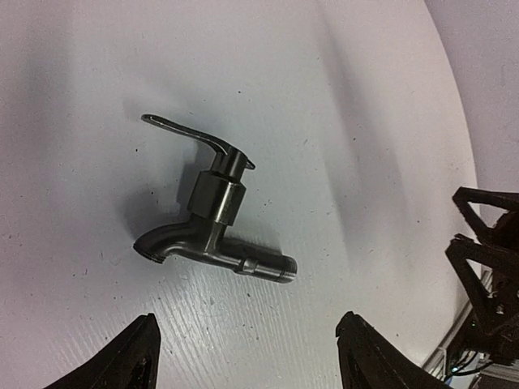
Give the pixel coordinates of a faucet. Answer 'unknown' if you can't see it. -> (x=215, y=207)
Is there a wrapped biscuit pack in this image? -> No
